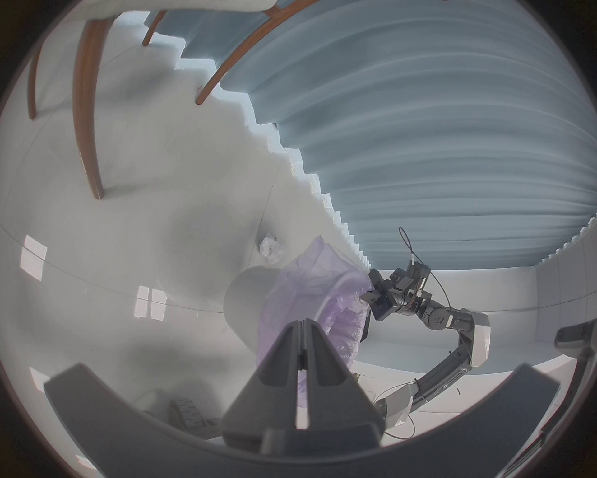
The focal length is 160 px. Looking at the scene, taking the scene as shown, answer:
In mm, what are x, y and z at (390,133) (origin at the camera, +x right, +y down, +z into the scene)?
(391, -451, 549)

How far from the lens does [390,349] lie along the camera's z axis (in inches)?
57.93

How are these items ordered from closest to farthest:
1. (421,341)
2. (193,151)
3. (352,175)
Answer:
(193,151), (352,175), (421,341)

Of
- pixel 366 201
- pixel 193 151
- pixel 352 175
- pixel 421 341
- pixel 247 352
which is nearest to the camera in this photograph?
pixel 193 151

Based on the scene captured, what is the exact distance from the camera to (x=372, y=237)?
1.409 m

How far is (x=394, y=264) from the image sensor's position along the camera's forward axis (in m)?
1.892

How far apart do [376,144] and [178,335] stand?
1.010m

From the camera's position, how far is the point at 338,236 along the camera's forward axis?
4.245 ft

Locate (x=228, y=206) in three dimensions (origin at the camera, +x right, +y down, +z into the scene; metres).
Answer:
(-0.241, -0.115, 0.526)

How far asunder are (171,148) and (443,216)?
142.8cm

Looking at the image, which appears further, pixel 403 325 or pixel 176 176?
pixel 403 325

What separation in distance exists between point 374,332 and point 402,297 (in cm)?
219.6

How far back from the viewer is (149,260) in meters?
0.318

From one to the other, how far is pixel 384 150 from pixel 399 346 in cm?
211.8

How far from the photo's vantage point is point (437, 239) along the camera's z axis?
1112 millimetres

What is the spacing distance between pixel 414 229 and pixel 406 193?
446 mm

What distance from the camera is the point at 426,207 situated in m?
0.837

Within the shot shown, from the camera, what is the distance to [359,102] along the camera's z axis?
44.9cm

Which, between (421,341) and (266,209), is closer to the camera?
(266,209)

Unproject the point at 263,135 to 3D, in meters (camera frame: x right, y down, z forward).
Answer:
(-0.158, -0.481, 0.659)

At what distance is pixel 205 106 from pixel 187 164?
0.801 feet

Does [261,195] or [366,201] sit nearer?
[261,195]

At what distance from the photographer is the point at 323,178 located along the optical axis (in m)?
0.937
